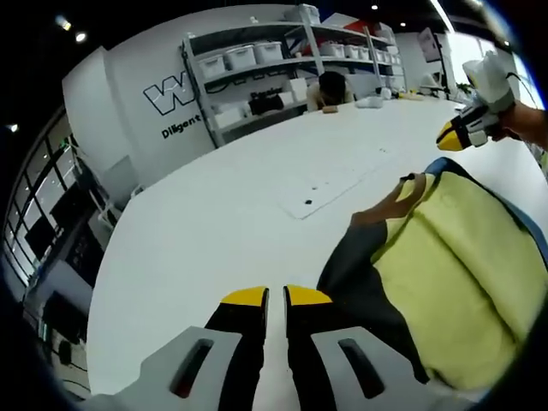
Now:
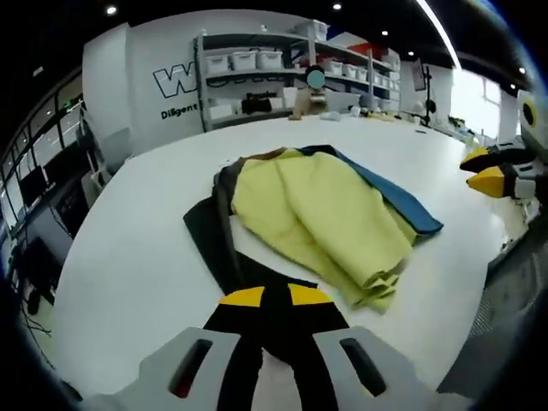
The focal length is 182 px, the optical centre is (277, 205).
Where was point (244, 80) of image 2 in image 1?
[244, 79]
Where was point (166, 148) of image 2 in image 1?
[175, 178]
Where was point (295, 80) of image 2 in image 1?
[298, 70]
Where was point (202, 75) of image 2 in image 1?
[199, 82]
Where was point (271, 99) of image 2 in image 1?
[280, 95]
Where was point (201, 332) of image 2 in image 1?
on the gripper
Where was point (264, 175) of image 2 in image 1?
[415, 242]
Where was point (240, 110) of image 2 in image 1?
[249, 113]
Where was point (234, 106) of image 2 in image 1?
[241, 109]
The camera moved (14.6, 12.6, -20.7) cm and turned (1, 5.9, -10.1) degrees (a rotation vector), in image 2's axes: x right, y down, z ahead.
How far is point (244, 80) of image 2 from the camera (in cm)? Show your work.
Same point in image 1: (244, 79)
Lens distortion: too large to triangulate
Depth ≈ 219.4 cm
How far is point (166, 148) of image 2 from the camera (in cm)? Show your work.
Same point in image 1: (175, 178)
Lens distortion: too large to triangulate
Depth ≈ 75.0 cm
